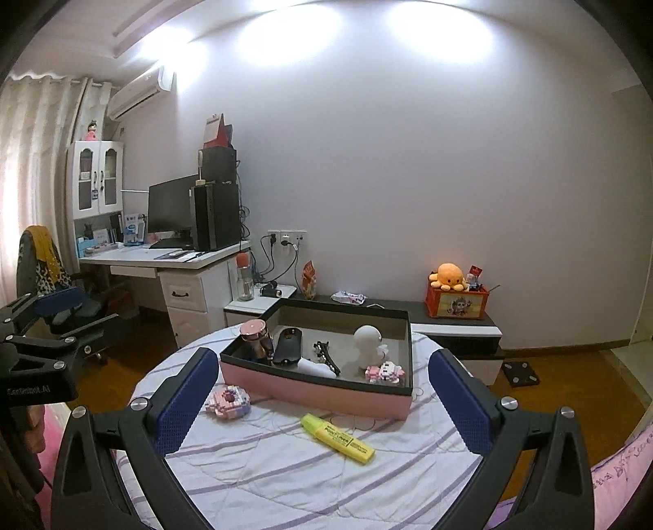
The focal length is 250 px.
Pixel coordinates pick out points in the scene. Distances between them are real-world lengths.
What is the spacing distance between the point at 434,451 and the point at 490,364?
1.122 metres

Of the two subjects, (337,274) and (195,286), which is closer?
(195,286)

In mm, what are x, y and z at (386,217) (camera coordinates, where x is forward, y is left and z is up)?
(1341, -359, 348)

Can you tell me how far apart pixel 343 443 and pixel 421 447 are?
0.095 m

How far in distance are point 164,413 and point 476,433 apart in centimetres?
10.3

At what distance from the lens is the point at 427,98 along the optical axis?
3.497ft

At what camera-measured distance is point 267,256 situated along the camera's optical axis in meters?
1.558

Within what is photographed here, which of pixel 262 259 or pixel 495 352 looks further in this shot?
pixel 262 259

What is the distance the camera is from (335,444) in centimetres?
24.6

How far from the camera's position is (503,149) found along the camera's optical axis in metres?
1.043

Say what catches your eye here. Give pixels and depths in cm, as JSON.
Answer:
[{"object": "low shelf", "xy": [449, 322], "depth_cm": 116.2}, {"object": "pink block-built toy", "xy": [229, 402], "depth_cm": 30.0}]

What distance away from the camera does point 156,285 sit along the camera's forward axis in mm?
1945

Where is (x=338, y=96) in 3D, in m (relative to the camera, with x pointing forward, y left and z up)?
(1.174, -0.096, 1.063)

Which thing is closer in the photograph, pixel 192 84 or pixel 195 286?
pixel 195 286

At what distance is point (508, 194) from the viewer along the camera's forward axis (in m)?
1.122

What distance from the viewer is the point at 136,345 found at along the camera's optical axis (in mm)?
1559

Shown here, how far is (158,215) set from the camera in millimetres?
1480

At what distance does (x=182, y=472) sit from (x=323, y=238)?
135.7 centimetres
